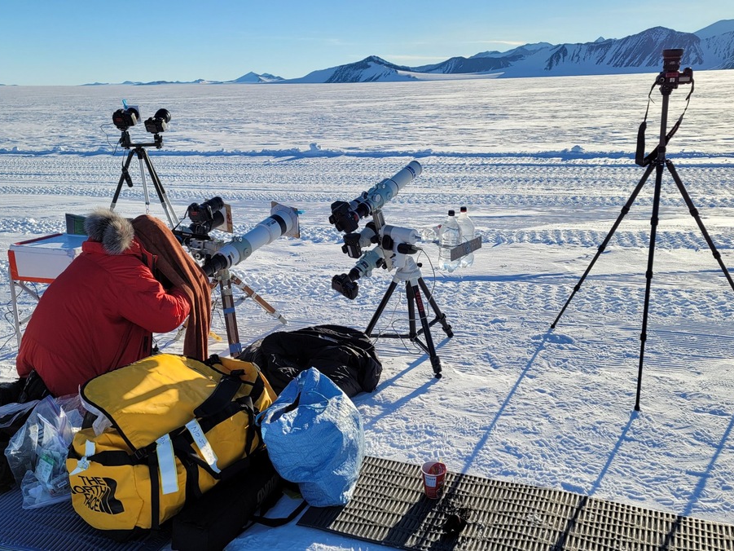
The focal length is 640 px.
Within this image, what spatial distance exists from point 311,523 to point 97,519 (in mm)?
979

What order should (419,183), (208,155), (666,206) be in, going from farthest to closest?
(208,155), (419,183), (666,206)

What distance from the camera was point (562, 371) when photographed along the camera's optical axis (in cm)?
457

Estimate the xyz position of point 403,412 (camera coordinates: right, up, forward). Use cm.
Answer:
(24, -88, 416)

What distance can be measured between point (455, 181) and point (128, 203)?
5708 mm

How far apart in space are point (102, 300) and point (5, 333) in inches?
105

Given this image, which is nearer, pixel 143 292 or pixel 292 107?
pixel 143 292

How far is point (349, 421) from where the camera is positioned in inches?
128

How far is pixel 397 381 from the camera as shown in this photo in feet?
15.1

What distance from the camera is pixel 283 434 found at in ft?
10.0

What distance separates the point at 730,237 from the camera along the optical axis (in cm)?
745

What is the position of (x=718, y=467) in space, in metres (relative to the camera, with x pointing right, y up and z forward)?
(1.86, -1.02, 3.43)

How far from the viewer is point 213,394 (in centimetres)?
320

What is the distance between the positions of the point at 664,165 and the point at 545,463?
92.4 inches

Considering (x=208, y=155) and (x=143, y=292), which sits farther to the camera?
(x=208, y=155)

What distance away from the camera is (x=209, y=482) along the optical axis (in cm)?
302

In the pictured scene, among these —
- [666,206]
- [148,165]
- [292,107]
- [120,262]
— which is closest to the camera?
[120,262]

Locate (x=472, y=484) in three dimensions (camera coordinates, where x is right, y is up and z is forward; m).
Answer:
(0.55, -1.09, 3.36)

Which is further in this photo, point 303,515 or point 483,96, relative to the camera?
point 483,96

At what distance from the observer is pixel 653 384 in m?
4.32

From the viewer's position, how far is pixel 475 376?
4.58 meters

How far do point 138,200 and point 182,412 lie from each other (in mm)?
8737

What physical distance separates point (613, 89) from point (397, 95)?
13.9 meters
